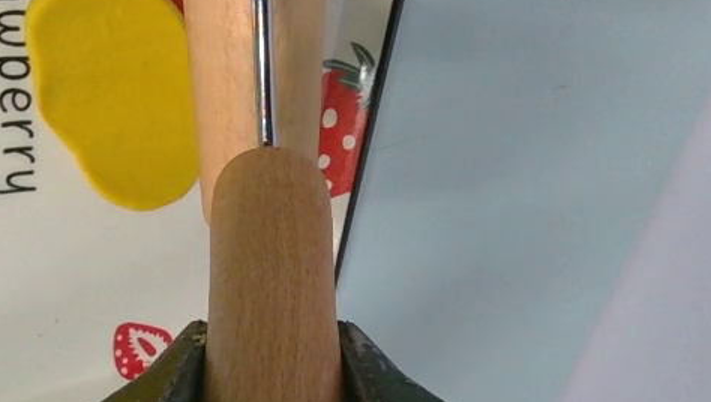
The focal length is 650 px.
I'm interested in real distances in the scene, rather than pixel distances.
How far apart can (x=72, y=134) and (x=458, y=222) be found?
0.271m

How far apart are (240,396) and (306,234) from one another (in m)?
0.041

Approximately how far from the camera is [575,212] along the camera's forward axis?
21.24 inches

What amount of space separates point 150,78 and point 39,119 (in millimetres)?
43

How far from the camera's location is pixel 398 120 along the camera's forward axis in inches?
13.89

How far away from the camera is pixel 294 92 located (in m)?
0.183

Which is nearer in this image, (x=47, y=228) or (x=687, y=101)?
(x=47, y=228)

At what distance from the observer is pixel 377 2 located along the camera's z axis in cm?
29.9

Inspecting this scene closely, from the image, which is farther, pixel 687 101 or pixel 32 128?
pixel 687 101

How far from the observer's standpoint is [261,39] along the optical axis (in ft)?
0.537

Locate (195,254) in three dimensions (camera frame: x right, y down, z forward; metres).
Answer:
(-0.076, 0.025, 0.298)

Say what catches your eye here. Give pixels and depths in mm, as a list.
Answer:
- small roller [233,74]: 176 mm
- dough [113,81]: 230 mm

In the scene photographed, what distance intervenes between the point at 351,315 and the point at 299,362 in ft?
0.990

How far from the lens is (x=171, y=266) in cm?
29.2

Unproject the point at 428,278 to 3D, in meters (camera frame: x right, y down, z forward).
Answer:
(0.048, 0.053, 0.445)

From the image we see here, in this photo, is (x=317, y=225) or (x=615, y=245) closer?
(x=317, y=225)

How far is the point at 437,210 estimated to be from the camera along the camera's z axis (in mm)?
416

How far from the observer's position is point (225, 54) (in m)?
0.174
